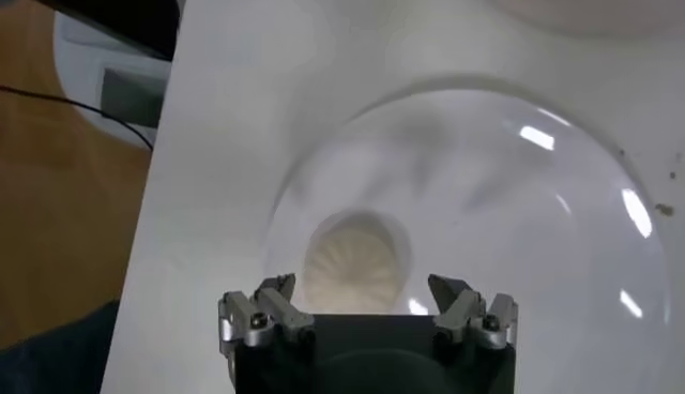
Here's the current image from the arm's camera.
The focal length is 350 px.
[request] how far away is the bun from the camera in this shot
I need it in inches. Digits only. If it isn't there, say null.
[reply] 11.7
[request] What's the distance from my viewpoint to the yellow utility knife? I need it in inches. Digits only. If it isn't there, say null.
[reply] null
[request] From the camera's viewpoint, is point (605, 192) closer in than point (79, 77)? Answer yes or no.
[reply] Yes.
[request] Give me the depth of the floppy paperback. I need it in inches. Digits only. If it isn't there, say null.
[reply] null
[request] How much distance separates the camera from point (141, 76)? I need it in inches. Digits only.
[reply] 33.2
